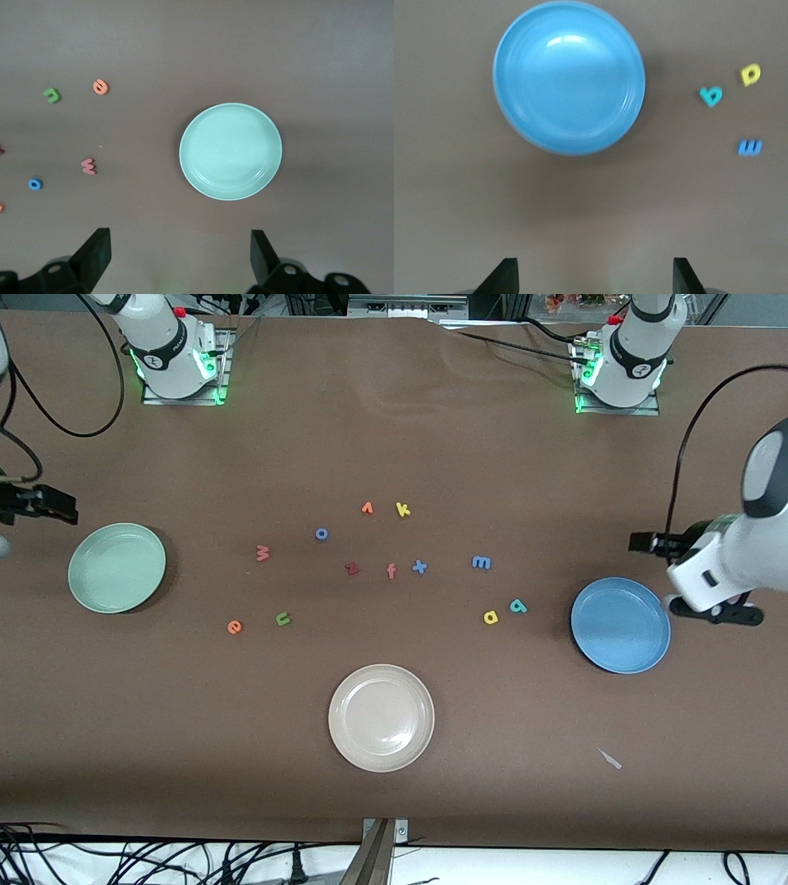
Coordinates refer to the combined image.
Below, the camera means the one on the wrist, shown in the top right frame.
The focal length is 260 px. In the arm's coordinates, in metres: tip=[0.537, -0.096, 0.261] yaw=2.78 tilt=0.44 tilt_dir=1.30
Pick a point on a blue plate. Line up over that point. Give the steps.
Blue plate: pixel (569, 78)
Going straight down, the gripper lands at: (598, 119)
Offset right in the image ≈ -0.036 m
Offset up in the image ≈ 0.060 m
Image right, in the arm's axes = (cos(yaw), sin(yaw)) = (cos(2.78), sin(2.78)) = (-0.935, 0.354)
Image up, in the arm's axes = (-sin(yaw), cos(yaw)) = (-0.354, -0.935)
Move = offset right × image right + offset up × image up = -0.036 × (-0.935, 0.354) + 0.060 × (-0.354, -0.935) = (0.012, -0.069) m
New position = tip + move = (0.537, -0.096) + (0.012, -0.069) = (0.549, -0.165) m
Length of the move = √(0.012² + (-0.069)²) = 0.070 m
Lined up before moving (within 0.02 m)? 0.070 ≥ 0.02, so no
